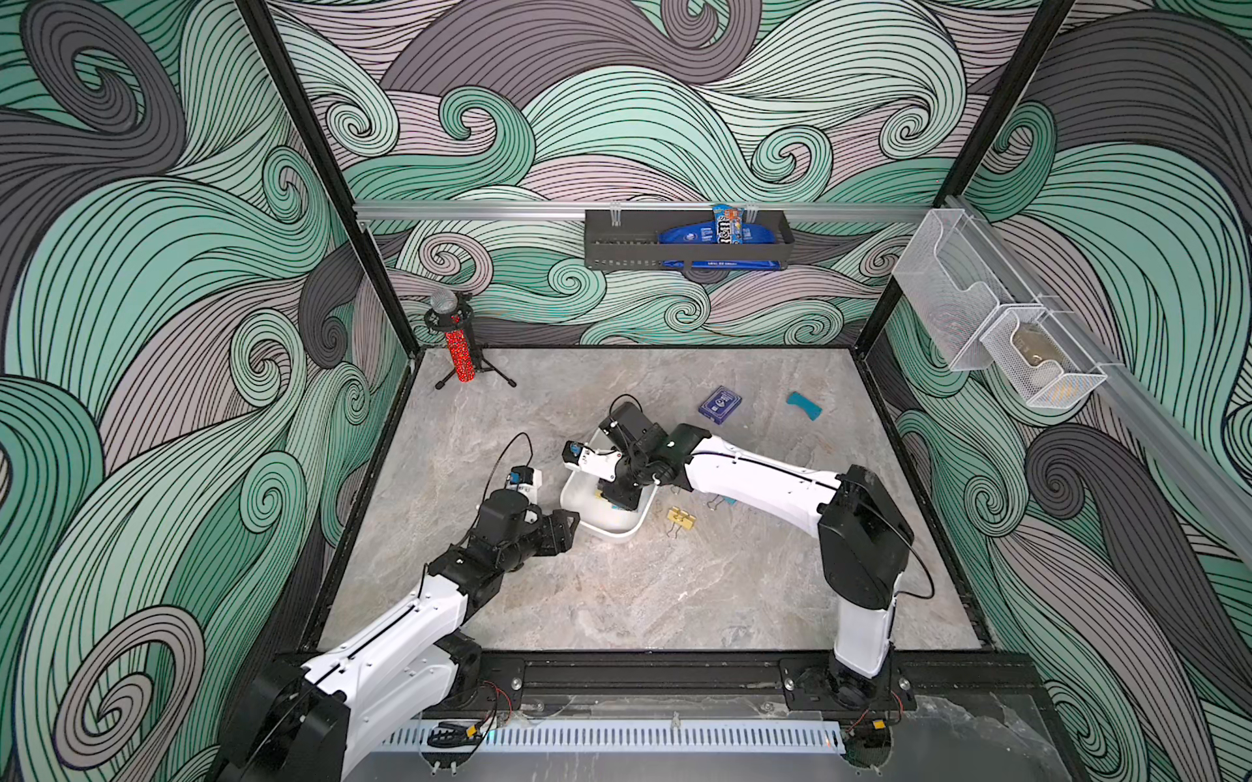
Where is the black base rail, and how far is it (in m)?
(793, 685), 0.740 m
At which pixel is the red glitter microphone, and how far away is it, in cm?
(462, 362), 104.6 cm
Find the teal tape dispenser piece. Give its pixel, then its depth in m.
(812, 410), 1.100 m
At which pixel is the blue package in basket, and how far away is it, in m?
(730, 227), 0.918 m
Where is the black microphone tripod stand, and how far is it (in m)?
(460, 320), 0.955 m
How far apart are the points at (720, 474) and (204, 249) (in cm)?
75.7
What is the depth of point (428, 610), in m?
0.544
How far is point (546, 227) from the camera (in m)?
1.023
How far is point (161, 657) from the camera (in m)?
0.585
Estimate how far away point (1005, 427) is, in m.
0.827
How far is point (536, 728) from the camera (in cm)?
71.3
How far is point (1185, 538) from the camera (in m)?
0.566
